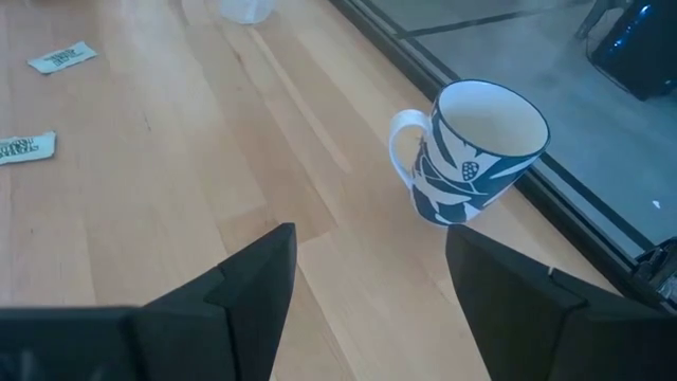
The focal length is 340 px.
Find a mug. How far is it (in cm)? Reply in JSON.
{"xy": [477, 153], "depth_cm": 23.3}
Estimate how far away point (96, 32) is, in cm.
43.3
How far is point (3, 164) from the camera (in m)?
0.296
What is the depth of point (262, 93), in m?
0.403
